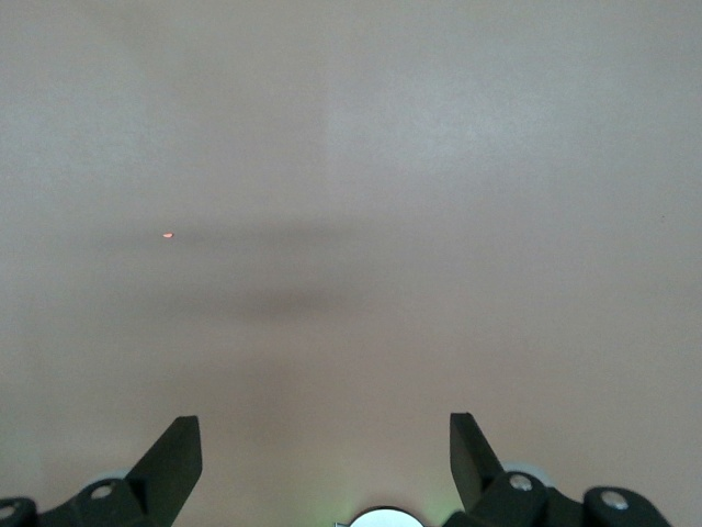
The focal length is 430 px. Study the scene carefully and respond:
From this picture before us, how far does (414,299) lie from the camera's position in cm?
63.8

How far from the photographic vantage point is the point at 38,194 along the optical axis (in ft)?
2.097

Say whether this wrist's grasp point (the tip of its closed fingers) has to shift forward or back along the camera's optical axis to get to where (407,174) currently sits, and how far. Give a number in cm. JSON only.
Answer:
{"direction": "forward", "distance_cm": 43.5}

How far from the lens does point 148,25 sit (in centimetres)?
57.7

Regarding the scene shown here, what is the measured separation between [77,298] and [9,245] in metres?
0.130

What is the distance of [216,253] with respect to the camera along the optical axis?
0.643 meters

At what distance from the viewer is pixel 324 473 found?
2.349 feet

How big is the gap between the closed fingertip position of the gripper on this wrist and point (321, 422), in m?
0.568

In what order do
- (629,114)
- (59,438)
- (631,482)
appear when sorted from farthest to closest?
(59,438) → (631,482) → (629,114)

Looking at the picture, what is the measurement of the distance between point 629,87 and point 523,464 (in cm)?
58.1

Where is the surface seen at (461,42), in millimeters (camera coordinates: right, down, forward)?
(142, -294, 557)

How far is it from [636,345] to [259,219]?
0.594m

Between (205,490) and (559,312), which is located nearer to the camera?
(559,312)

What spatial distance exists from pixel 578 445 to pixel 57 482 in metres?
0.903

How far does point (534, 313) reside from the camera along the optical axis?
0.631m

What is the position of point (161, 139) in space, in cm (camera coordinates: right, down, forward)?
(-27.8, -18.1, 61.0)

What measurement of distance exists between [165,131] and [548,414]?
0.723 metres

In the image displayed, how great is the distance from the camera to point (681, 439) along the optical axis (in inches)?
25.96

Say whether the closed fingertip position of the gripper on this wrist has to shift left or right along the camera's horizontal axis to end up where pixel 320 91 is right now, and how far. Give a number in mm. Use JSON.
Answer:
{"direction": "left", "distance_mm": 35}

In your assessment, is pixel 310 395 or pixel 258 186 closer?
pixel 258 186

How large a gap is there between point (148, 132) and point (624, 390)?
0.812 metres

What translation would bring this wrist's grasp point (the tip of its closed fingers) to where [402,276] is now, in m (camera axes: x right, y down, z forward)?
(0.082, -0.044, 0.468)

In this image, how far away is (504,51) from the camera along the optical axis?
1.824ft

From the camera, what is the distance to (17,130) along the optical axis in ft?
2.032

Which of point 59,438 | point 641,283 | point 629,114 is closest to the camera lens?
point 629,114

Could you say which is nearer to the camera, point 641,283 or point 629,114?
point 629,114

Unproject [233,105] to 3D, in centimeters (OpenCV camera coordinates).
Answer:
(-17.0, -22.4, 59.4)
